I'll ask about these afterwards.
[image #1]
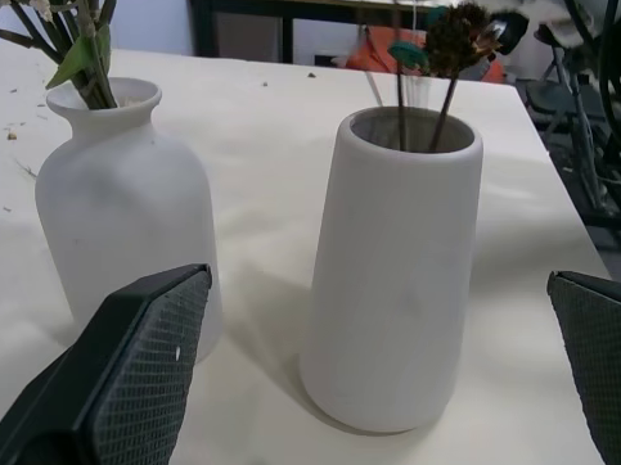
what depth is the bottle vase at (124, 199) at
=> 21.8cm
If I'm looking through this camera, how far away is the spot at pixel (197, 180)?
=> 23.9cm
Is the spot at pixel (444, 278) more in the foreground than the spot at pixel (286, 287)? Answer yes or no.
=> Yes
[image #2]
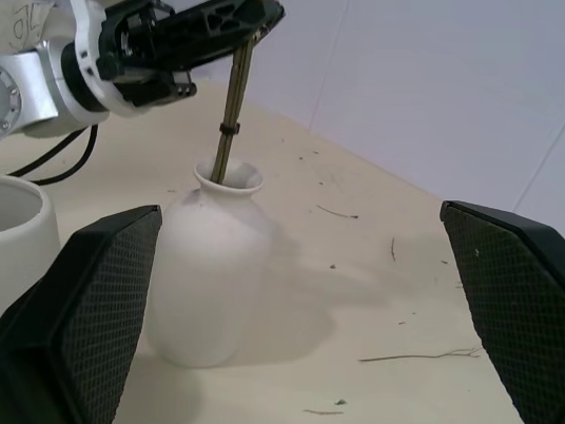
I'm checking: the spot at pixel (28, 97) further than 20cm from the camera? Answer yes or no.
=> Yes
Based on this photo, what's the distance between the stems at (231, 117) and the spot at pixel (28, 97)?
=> 13.2cm
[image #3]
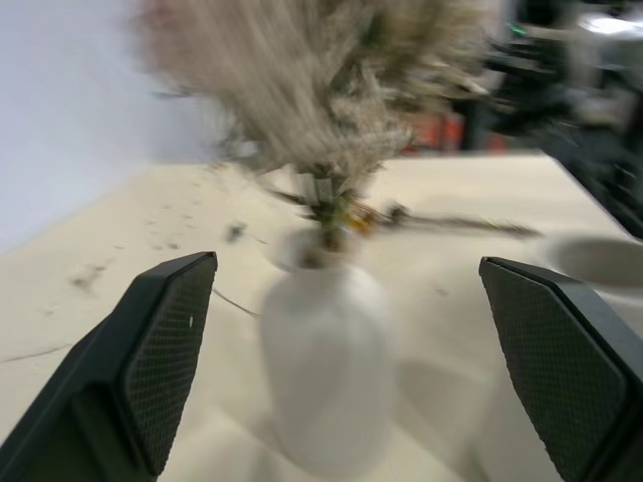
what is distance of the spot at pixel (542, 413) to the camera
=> 7.5cm
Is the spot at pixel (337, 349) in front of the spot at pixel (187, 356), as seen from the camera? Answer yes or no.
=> No
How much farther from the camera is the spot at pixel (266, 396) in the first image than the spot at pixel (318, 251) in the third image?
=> 7.9cm
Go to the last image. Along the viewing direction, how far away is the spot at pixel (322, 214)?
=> 14.9cm
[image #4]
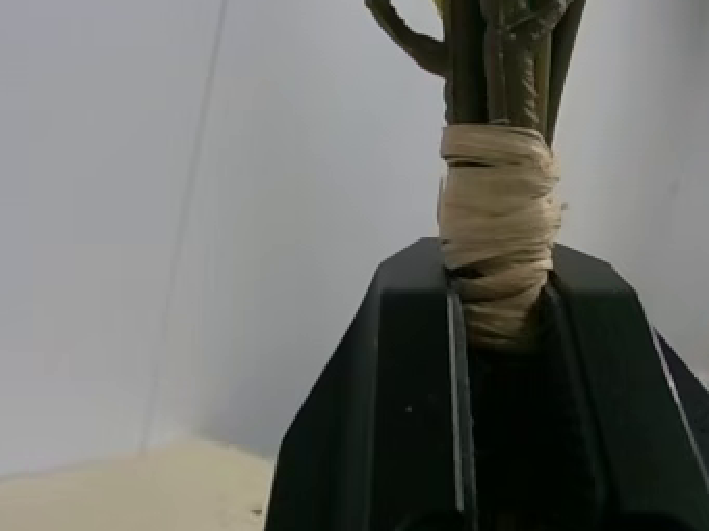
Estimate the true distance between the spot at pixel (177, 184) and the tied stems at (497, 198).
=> 67.6cm
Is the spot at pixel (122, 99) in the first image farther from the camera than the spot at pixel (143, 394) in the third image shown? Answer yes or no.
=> Yes
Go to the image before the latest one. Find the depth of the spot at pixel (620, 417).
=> 5.8cm
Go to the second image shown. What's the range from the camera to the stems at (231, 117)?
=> 23.6cm
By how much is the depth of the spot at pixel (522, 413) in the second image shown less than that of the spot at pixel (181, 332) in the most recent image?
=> 70.5cm
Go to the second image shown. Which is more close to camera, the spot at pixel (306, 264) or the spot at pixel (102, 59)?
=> The spot at pixel (102, 59)
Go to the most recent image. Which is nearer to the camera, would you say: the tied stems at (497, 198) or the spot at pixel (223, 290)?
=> The tied stems at (497, 198)
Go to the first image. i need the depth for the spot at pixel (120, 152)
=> 21.6cm
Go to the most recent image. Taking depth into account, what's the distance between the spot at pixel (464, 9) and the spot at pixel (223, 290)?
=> 74.4cm
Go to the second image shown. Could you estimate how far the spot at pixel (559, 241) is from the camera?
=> 7.3cm
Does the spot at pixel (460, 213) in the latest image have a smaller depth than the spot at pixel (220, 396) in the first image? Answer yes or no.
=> Yes
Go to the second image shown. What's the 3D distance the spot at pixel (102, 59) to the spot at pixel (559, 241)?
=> 23.4cm
